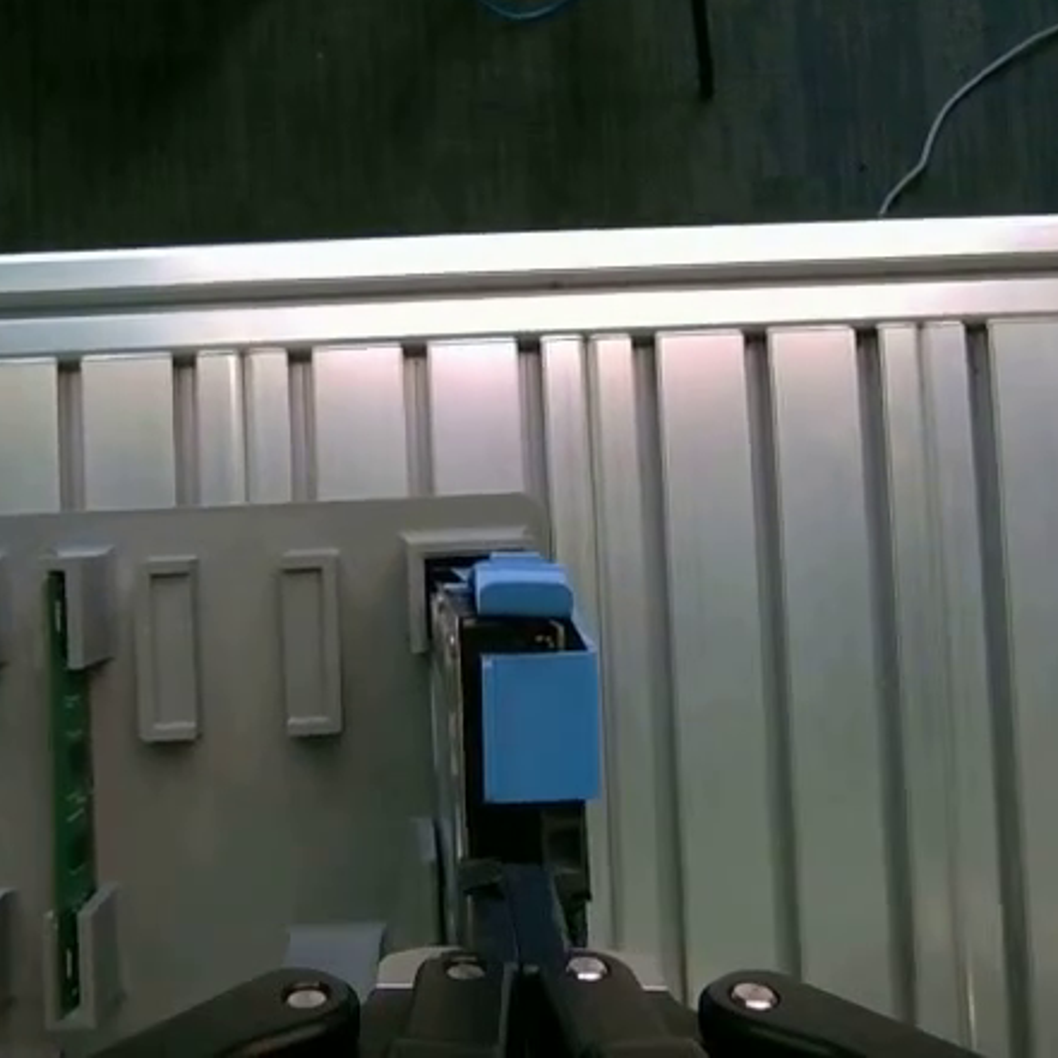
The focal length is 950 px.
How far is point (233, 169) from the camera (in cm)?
113.8
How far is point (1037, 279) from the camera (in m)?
0.34
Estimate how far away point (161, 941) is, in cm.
31.1
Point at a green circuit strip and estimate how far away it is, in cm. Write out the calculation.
Location: (68, 684)
Edges: (68, 646), (77, 1005)
Apparent span = sqrt((77 - 68)**2 + (1005 - 646)**2) = 359 px
Real span ~ 11.1 cm
Depth = focal length * real span / apparent span = 950 * 11.1 / 359 = 29.4 cm
